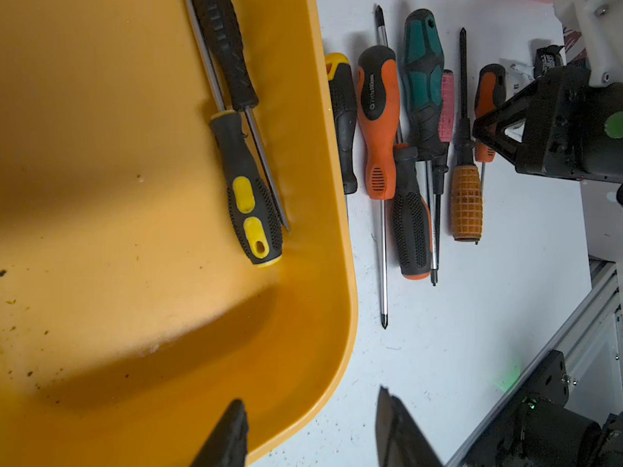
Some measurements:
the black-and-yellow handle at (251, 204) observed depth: 18.7 cm
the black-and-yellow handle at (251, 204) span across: 2.1 cm
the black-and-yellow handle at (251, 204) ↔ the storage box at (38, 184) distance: 9.6 cm
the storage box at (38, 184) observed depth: 15.4 cm
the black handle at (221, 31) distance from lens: 18.0 cm
